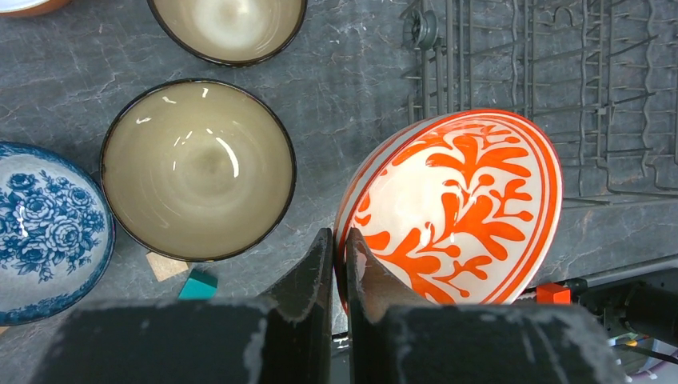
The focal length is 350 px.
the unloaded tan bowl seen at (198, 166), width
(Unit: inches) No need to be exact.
5
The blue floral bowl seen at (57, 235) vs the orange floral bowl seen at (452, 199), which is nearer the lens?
orange floral bowl
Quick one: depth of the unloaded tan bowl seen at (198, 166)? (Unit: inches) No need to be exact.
11
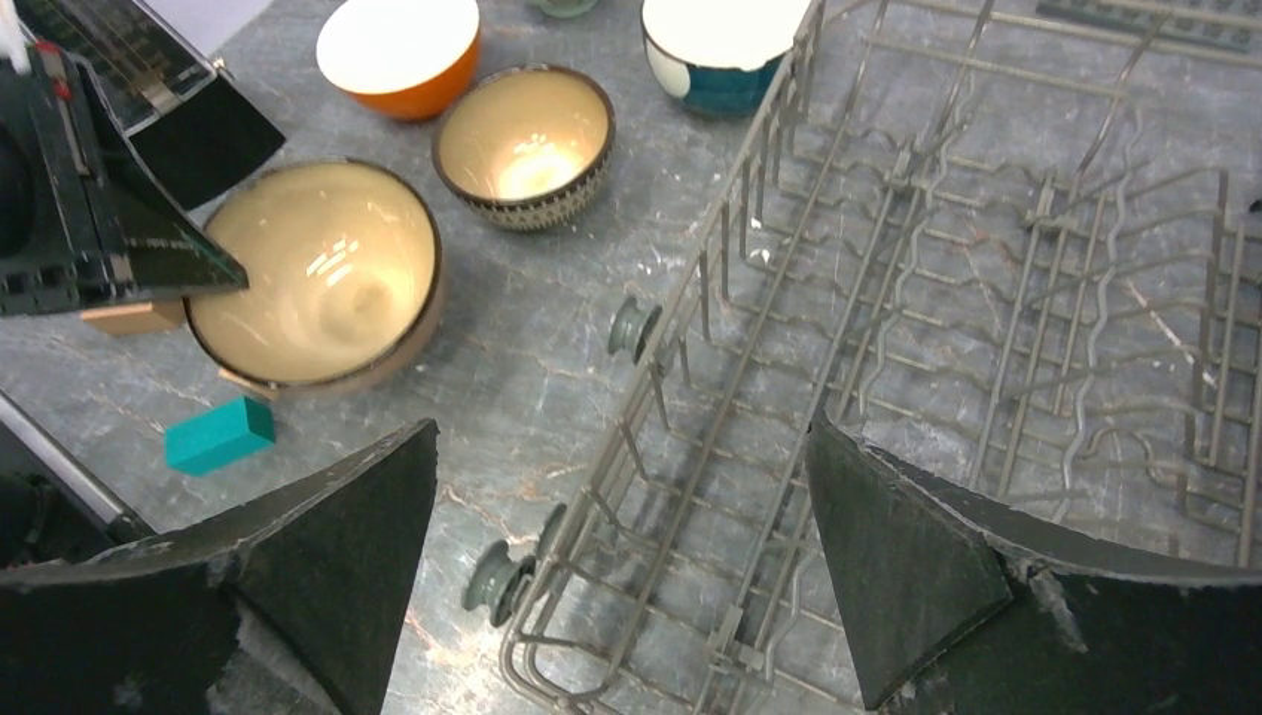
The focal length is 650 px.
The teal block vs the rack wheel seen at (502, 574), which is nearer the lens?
rack wheel
